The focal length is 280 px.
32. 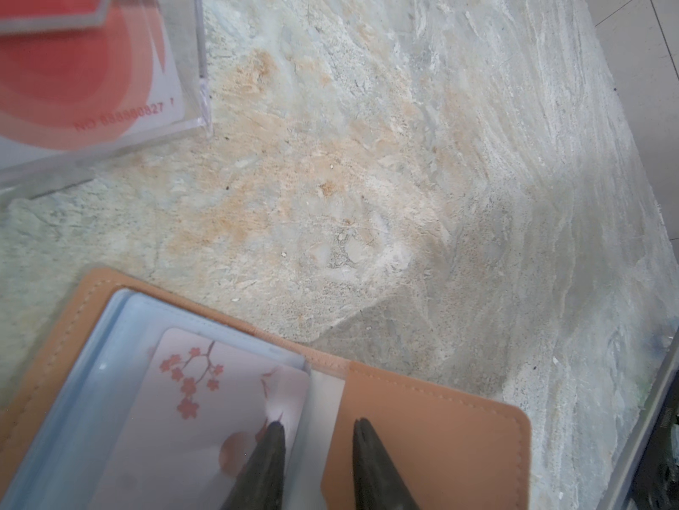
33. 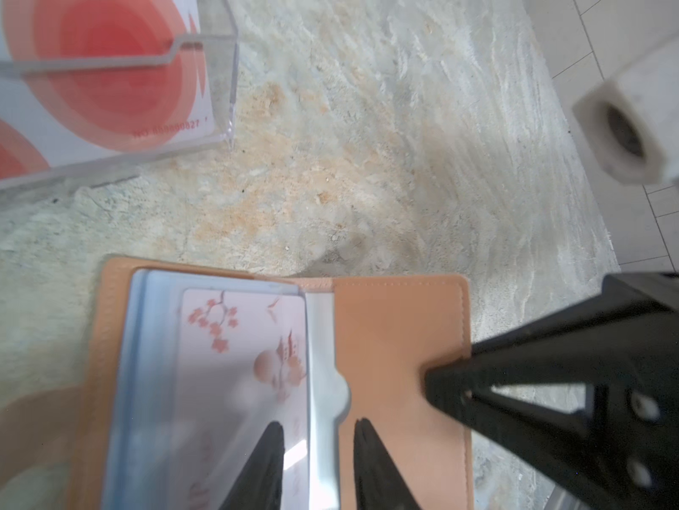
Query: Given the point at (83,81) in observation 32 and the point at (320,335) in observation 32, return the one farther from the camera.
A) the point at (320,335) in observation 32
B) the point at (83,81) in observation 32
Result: A
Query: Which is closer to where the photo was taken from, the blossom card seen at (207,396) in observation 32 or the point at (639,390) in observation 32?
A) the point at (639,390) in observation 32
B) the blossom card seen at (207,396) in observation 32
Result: B
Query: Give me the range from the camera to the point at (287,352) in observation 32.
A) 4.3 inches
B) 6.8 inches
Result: A
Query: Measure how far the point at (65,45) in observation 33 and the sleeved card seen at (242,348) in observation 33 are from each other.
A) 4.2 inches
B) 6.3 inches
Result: A
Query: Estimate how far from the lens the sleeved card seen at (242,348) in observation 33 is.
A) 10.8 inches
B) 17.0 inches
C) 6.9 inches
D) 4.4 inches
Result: D
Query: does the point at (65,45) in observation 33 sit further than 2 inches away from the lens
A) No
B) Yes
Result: B
